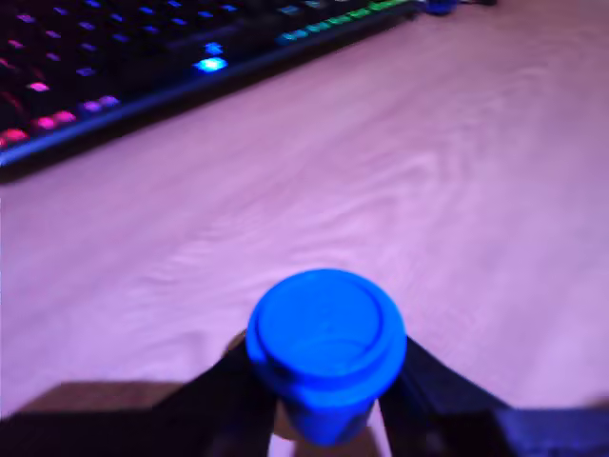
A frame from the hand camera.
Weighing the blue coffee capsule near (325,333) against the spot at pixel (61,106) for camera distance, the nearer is the blue coffee capsule near (325,333).
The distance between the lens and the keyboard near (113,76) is 22.5cm.
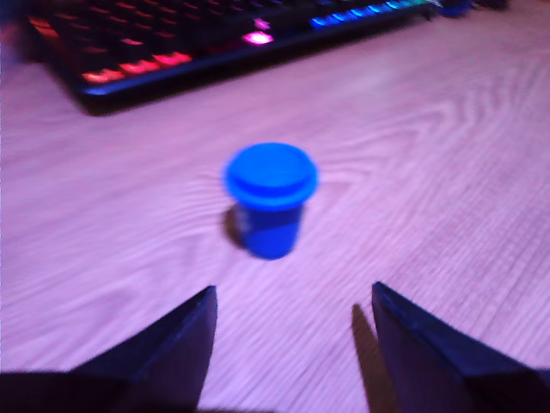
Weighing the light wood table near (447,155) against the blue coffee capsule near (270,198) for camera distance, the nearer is the blue coffee capsule.
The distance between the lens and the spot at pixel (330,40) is 35.5cm.
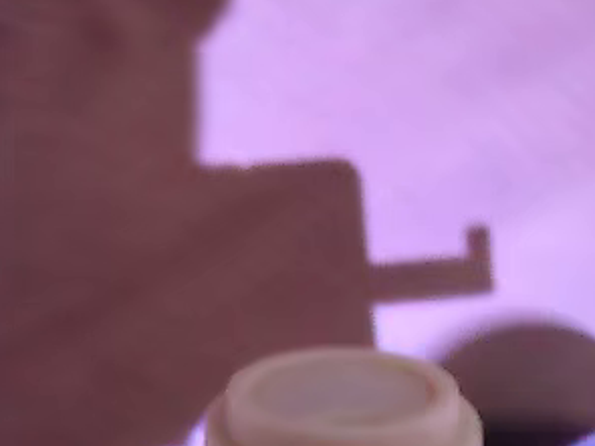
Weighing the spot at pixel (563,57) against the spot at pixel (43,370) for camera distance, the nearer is the spot at pixel (43,370).
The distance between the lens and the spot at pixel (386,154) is 26.3cm.
